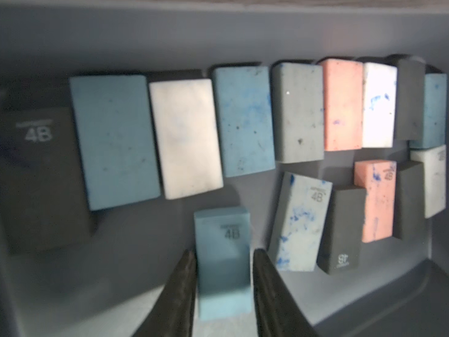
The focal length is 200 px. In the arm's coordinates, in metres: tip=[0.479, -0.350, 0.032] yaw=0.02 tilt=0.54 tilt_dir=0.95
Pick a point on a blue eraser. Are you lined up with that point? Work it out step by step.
Blue eraser: at (222, 262)
Spot straight below the gripper: (221, 262)
Gap right in the image ≈ -0.003 m
Gap up in the image ≈ 0.006 m
Image right, in the arm's axes = (cos(yaw), sin(yaw)) = (cos(0.02), sin(0.02)) = (1.000, 0.020)
Image up, in the arm's axes = (-sin(yaw), cos(yaw)) = (-0.020, 1.000)
Move = gap right × image right + gap up × image up = -0.003 × (1.000, 0.020) + 0.006 × (-0.020, 1.000) = (-0.003, 0.006) m
New position = tip + move = (0.479, -0.350) + (-0.003, 0.006) = (0.476, -0.344) m
Length of the move = √((-0.003)² + 0.006²) = 0.007 m
Lined up (within 0.02 m)? 0.007 < 0.02, so yes
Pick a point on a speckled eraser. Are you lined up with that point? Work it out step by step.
Speckled eraser: at (300, 221)
Spot straight below the gripper: (221, 262)
Gap right in the image ≈ 0.039 m
Gap up in the image ≈ 0.016 m
Image right, in the arm's axes = (cos(yaw), sin(yaw)) = (cos(0.02), sin(0.02)) = (1.000, 0.020)
Image up, in the arm's axes = (-sin(yaw), cos(yaw)) = (-0.020, 1.000)
Move = gap right × image right + gap up × image up = 0.039 × (1.000, 0.020) + 0.016 × (-0.020, 1.000) = (0.039, 0.017) m
New position = tip + move = (0.479, -0.350) + (0.039, 0.017) = (0.518, -0.333) m
Length of the move = √(0.039² + 0.017²) = 0.043 m
Lined up (within 0.02 m)? 0.043 ≥ 0.02, so no
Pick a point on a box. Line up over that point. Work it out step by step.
Box: at (113, 256)
Spot straight below the gripper: (221, 262)
Gap right in the image ≈ -0.046 m
Gap up in the image ≈ 0.009 m
Image right, in the arm's axes = (cos(yaw), sin(yaw)) = (cos(0.02), sin(0.02)) = (1.000, 0.020)
Image up, in the arm's axes = (-sin(yaw), cos(yaw)) = (-0.020, 1.000)
Move = gap right × image right + gap up × image up = -0.046 × (1.000, 0.020) + 0.009 × (-0.020, 1.000) = (-0.046, 0.008) m
New position = tip + move = (0.479, -0.350) + (-0.046, 0.008) = (0.433, -0.342) m
Length of the move = √((-0.046)² + 0.008²) = 0.047 m
Lined up before the move (within 0.02 m)? 0.047 ≥ 0.02, so no
